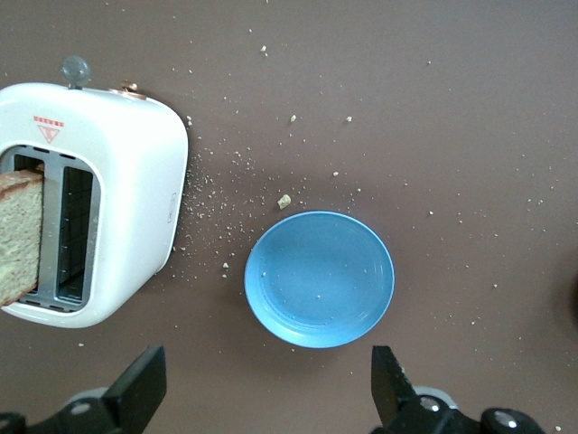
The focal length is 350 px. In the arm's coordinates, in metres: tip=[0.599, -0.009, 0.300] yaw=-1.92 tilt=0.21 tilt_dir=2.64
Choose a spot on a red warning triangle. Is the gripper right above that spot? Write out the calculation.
Red warning triangle: at (49, 133)
Going straight down, the gripper lands at: (291, 199)
Error right in the image: about -0.187 m
Error up in the image: about 0.097 m
Image right, in the arm's axes = (cos(yaw), sin(yaw)) = (cos(-1.92), sin(-1.92)) = (-0.342, -0.940)
Image up, in the arm's axes = (-sin(yaw), cos(yaw)) = (0.940, -0.342)
Move = error right * image right + error up * image up = -0.187 * (-0.342, -0.940) + 0.097 * (0.940, -0.342) = (0.155, 0.143) m
Target = tip + move = (0.599, -0.009) + (0.155, 0.143) = (0.754, 0.134) m
Length of the move = sqrt(0.155^2 + 0.143^2) = 0.211 m
Lined up (within 0.02 m)? 0.211 >= 0.02, so no
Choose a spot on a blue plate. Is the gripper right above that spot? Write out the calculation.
Blue plate: at (320, 268)
Going straight down, the gripper lands at: (291, 199)
Error right in the image: about 0.037 m
Error up in the image: about -0.095 m
Image right, in the arm's axes = (cos(yaw), sin(yaw)) = (cos(-1.92), sin(-1.92)) = (-0.342, -0.940)
Image up, in the arm's axes = (-sin(yaw), cos(yaw)) = (0.940, -0.342)
Move = error right * image right + error up * image up = 0.037 * (-0.342, -0.940) + (-0.095) * (0.940, -0.342) = (-0.102, -0.002) m
Target = tip + move = (0.599, -0.009) + (-0.102, -0.002) = (0.497, -0.011) m
Length of the move = sqrt((-0.102)^2 + (-0.002)^2) = 0.102 m
Lined up (within 0.02 m)? 0.102 >= 0.02, so no
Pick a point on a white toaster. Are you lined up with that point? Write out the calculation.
White toaster: at (111, 148)
Going straight down, the gripper lands at: (291, 199)
Error right in the image: about -0.140 m
Error up in the image: about 0.083 m
Image right, in the arm's axes = (cos(yaw), sin(yaw)) = (cos(-1.92), sin(-1.92)) = (-0.342, -0.940)
Image up, in the arm's axes = (-sin(yaw), cos(yaw)) = (0.940, -0.342)
Move = error right * image right + error up * image up = -0.140 * (-0.342, -0.940) + 0.083 * (0.940, -0.342) = (0.126, 0.103) m
Target = tip + move = (0.599, -0.009) + (0.126, 0.103) = (0.725, 0.094) m
Length of the move = sqrt(0.126^2 + 0.103^2) = 0.163 m
Lined up (within 0.02 m)? 0.163 >= 0.02, so no
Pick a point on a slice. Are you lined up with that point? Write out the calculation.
Slice: at (21, 187)
Going straight down, the gripper lands at: (291, 199)
Error right in the image: about -0.208 m
Error up in the image: about 0.056 m
Image right, in the arm's axes = (cos(yaw), sin(yaw)) = (cos(-1.92), sin(-1.92)) = (-0.342, -0.940)
Image up, in the arm's axes = (-sin(yaw), cos(yaw)) = (0.940, -0.342)
Move = error right * image right + error up * image up = -0.208 * (-0.342, -0.940) + 0.056 * (0.940, -0.342) = (0.124, 0.176) m
Target = tip + move = (0.599, -0.009) + (0.124, 0.176) = (0.723, 0.167) m
Length of the move = sqrt(0.124^2 + 0.176^2) = 0.215 m
Lined up (within 0.02 m)? 0.215 >= 0.02, so no
